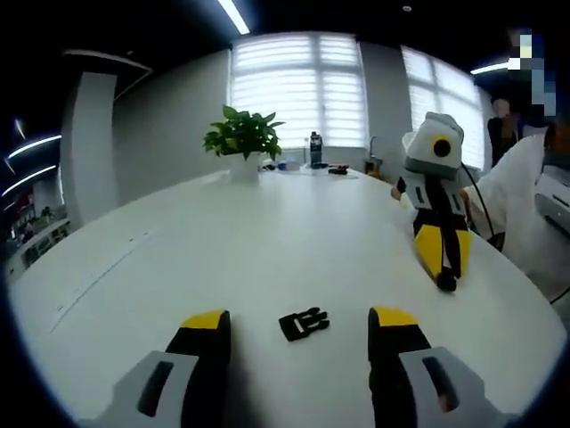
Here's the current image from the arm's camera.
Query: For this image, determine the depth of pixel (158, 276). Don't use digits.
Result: Sixteen centimetres
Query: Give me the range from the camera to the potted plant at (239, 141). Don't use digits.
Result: Seventy-four centimetres
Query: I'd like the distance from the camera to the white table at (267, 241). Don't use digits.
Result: Twenty-four centimetres
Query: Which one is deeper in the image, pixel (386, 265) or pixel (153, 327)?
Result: Pixel (386, 265)
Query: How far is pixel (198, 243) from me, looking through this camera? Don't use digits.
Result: Twenty-four centimetres
